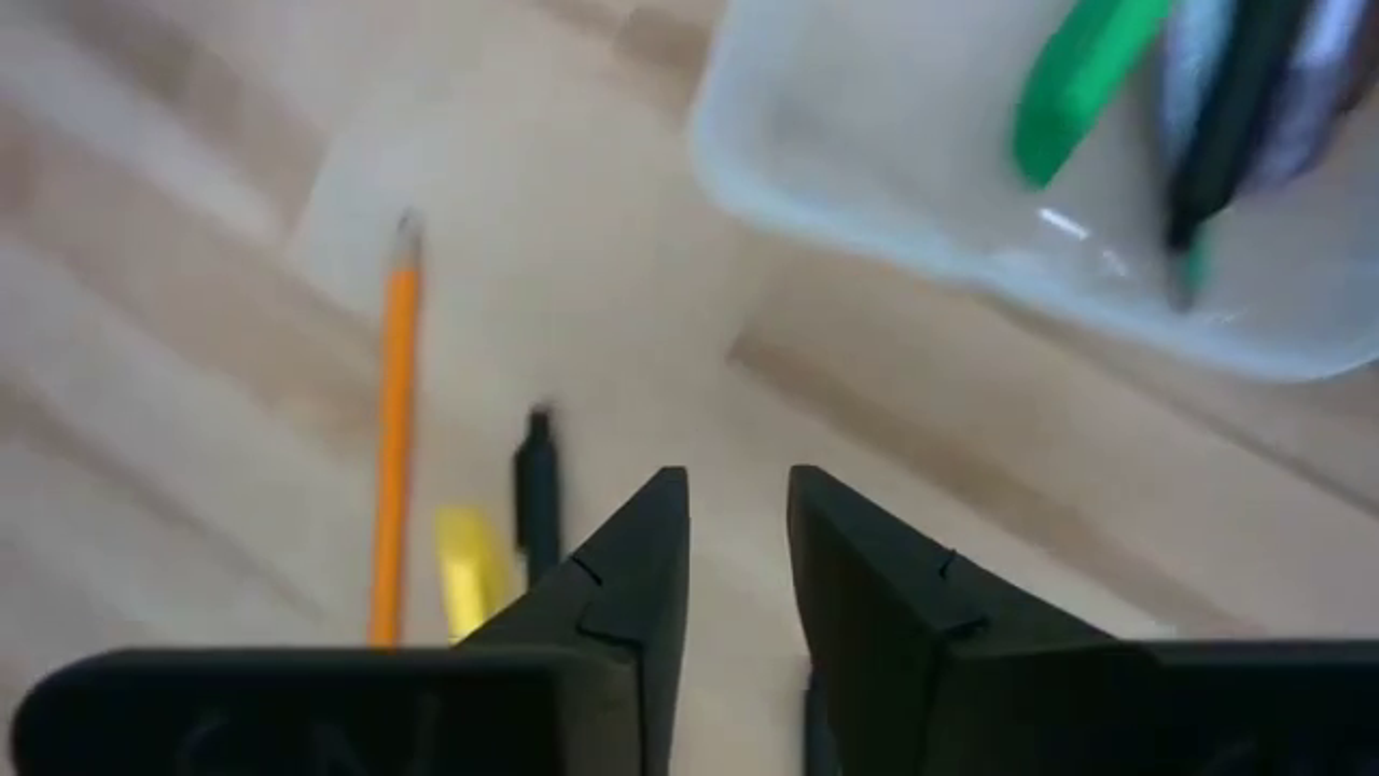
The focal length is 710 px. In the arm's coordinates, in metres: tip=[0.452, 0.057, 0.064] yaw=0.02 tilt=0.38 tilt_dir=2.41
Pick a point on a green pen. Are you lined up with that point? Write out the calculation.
Green pen: at (1089, 76)
Going straight down, the gripper lands at: (804, 431)
Error right in the picture: about 0.057 m
Error up in the picture: about 0.076 m
Picture right, in the arm's axes = (cos(yaw), sin(yaw)) = (cos(0.02), sin(0.02)) = (1.000, 0.020)
Picture up, in the arm's axes = (-sin(yaw), cos(yaw)) = (-0.020, 1.000)
Move = error right * picture right + error up * picture up = 0.057 * (1.000, 0.020) + 0.076 * (-0.020, 1.000) = (0.055, 0.077) m
New position = tip + move = (0.452, 0.057) + (0.055, 0.077) = (0.507, 0.134) m
Length of the move = sqrt(0.055^2 + 0.077^2) = 0.095 m
Lined up (within 0.02 m)? 0.095 >= 0.02, so no
